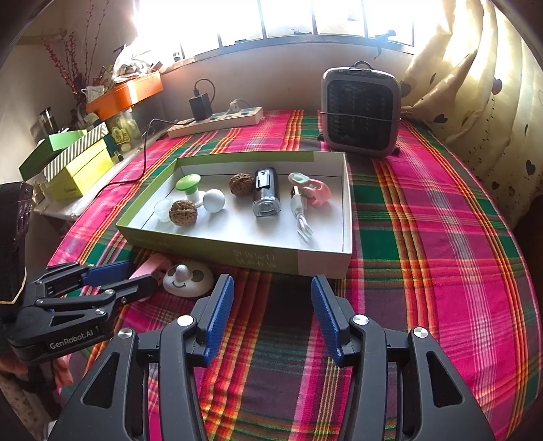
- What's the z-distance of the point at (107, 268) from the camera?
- 15.0 centimeters
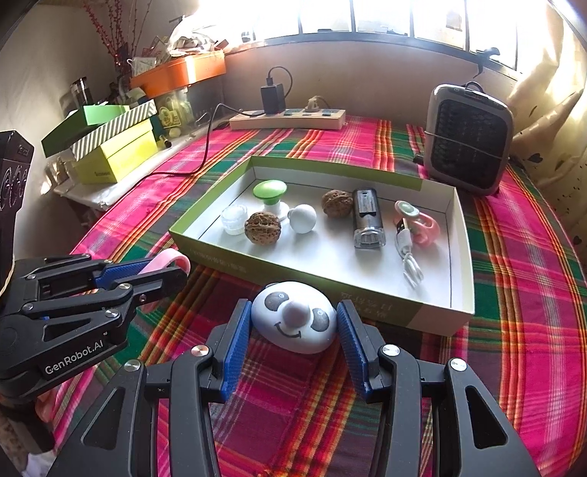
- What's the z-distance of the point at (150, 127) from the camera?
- 43.9 centimeters
